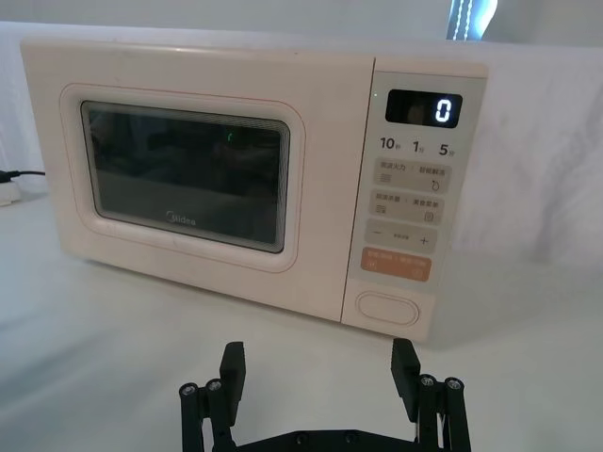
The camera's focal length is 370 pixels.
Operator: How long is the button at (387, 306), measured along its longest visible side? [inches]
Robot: Roughly 2.2 inches at its longest.
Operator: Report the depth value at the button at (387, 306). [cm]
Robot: The depth is 33.8 centimetres.
